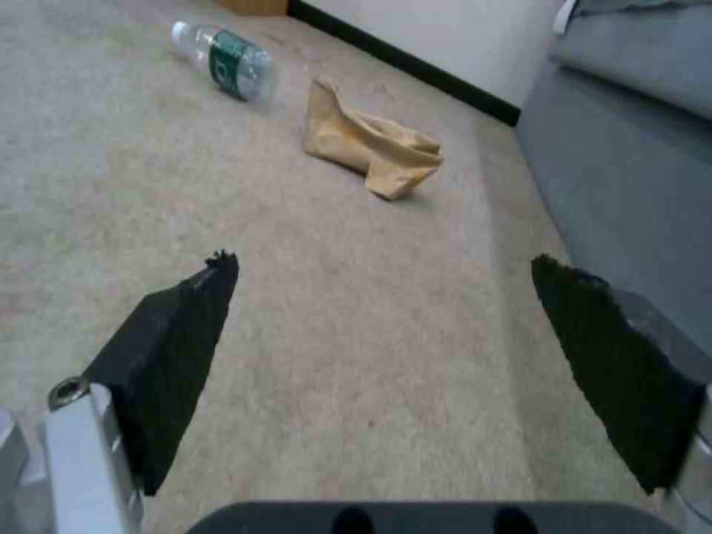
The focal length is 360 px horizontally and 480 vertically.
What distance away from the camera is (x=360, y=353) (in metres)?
0.264

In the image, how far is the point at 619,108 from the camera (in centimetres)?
47.3

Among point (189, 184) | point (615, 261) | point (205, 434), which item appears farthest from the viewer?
point (615, 261)

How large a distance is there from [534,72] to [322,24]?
2.286 feet

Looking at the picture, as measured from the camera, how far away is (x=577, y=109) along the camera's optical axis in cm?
62.0

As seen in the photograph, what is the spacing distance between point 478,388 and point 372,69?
3.067 feet

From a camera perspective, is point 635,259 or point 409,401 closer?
point 409,401

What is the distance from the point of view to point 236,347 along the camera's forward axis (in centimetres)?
23.0

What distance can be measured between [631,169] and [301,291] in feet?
1.292

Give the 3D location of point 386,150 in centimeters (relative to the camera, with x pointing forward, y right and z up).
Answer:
(46.5, 3.8, 11.5)

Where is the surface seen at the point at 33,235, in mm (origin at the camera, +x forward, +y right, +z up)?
(234, -213, 17)

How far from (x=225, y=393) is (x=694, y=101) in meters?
0.444

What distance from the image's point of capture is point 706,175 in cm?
30.3

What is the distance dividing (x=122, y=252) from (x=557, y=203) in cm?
62.9

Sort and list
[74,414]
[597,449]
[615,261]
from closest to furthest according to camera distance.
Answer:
[74,414]
[597,449]
[615,261]

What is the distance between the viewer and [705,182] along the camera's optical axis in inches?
11.89

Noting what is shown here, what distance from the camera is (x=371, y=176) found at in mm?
467

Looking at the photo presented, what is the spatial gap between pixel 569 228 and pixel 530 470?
1.307ft

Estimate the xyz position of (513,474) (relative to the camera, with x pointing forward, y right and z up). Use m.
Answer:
(0.235, 0.102, -0.101)

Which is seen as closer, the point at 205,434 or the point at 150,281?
the point at 205,434

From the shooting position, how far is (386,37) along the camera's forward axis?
3.903 feet

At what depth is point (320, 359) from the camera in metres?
0.248

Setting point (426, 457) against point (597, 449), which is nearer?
point (426, 457)
